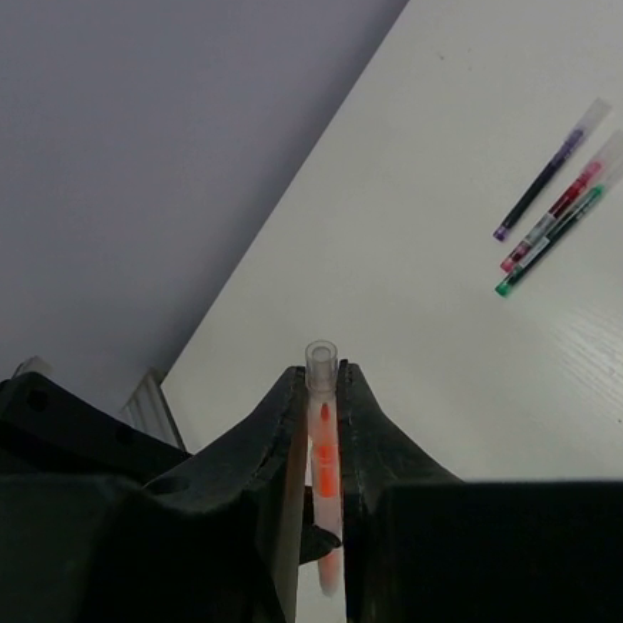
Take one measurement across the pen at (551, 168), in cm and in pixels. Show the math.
Actual span ~ 14.3 cm
Opposite edges: (496, 238), (605, 101)
Span in pixels = sqrt((605 - 496)**2 + (238 - 101)**2) = 175 px
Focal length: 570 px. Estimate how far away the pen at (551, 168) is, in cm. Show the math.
Distance from the camera = focal length * actual span / span in pixels = 570 * 14.3 / 175 = 46.6 cm
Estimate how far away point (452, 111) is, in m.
0.585
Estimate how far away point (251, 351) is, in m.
0.682
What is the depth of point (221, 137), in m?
0.714
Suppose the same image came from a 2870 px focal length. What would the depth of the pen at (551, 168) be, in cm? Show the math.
Distance from the camera = focal length * actual span / span in pixels = 2870 * 14.3 / 175 = 234.5 cm
